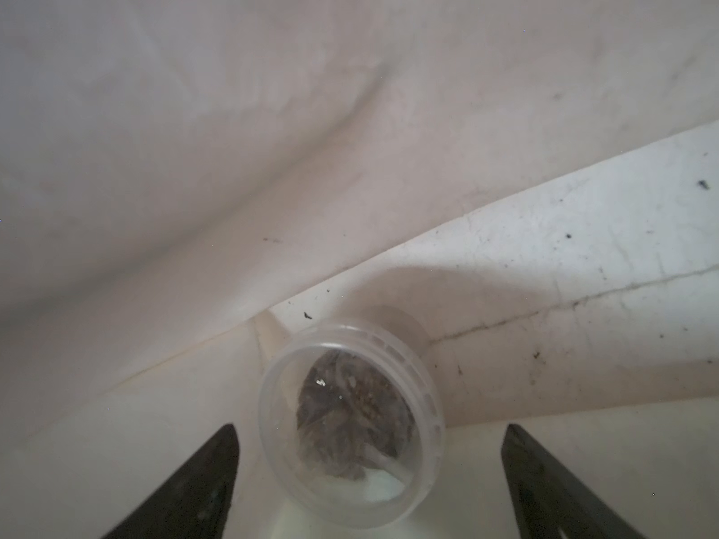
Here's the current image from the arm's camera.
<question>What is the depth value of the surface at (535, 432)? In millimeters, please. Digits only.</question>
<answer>137</answer>
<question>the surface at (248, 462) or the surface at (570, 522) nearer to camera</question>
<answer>surface at (570, 522)</answer>
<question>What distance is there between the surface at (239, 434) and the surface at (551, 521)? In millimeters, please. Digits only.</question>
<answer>152</answer>
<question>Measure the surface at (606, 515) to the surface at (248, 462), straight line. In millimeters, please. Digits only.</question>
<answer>154</answer>
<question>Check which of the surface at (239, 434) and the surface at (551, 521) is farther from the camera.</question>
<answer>surface at (239, 434)</answer>
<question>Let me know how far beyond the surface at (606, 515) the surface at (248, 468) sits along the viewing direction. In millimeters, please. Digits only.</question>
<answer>96</answer>
